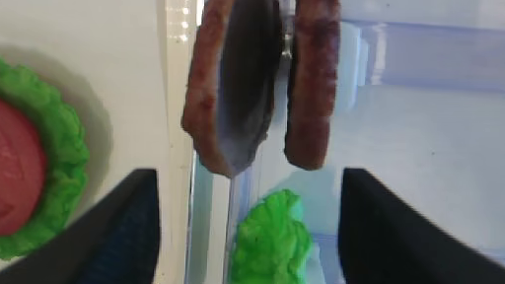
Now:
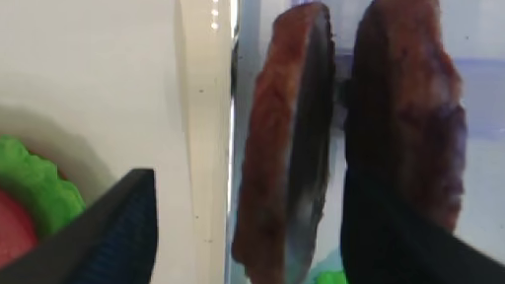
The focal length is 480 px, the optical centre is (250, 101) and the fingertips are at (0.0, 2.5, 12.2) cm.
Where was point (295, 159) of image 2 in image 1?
[227, 59]
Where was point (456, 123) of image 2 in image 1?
[331, 31]
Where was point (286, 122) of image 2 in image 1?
[220, 31]
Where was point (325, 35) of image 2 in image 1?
out of view
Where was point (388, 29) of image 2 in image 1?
out of view
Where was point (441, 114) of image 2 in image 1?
[321, 24]
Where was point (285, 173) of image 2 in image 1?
[217, 63]
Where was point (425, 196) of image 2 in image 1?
[312, 83]
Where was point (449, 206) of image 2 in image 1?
[327, 89]
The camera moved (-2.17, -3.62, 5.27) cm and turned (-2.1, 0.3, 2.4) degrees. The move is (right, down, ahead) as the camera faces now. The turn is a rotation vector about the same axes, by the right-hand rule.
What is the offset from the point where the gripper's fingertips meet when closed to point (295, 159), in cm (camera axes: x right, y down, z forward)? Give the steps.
Same point in image 1: (227, 59)
Lens distortion: small
With the camera's turn undone = (227, 59) rotated by (2.1, -0.3, -2.4) degrees = (222, 42)
Shift in y = 42 - 159 = -117 px
Pixels from centre = 42 - 101 = -59 px
Depth = (focal length · move down - pixels from centre · move ahead) / shift = (480 · (-3.62) - (-59) · 5.27) / (-117) = (-1737.6 - (-310.93)) / (-117) = -1426.67 / (-117) = 12.2 cm
Right of the camera = (x - centre x) · depth / focal length = (295 - 250) · 12.2 / 480 = 1.1 cm
Down from the camera = (y - centre y) · depth / focal length = (159 - 101) · 12.2 / 480 = 1.5 cm
From the fingertips = (right, down, depth) - fingertips = (1.1, 1.5, 12.2) - (0.0, 2.5, 12.2) = (1.1, -1.0, 0.0) cm
Between the fingers? maybe
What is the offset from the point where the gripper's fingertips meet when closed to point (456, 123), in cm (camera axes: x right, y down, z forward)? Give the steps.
Same point in image 1: (331, 31)
Lens distortion: small
With the camera's turn undone = (331, 31) rotated by (2.1, -0.3, -2.4) degrees = (326, 10)
Shift in x = 326 - 456 = -130 px
Pixels from centre = 326 - 250 = 76 px
Depth = (focal length · move right - pixels from centre · move ahead) / shift = (480 · (-2.17) - 76 · 5.27) / (-130) = (-1041.6 - 400.52) / (-130) = -1442.12 / (-130) = 11.1 cm
Right of the camera = (x - centre x) · depth / focal length = (456 - 250) · 11.1 / 480 = 4.8 cm
Down from the camera = (y - centre y) · depth / focal length = (123 - 101) · 11.1 / 480 = 0.5 cm
From the fingertips = (right, down, depth) - fingertips = (4.8, 0.5, 11.1) - (0.0, 2.5, 12.2) = (4.8, -2.0, -1.1) cm
Between the fingers? no
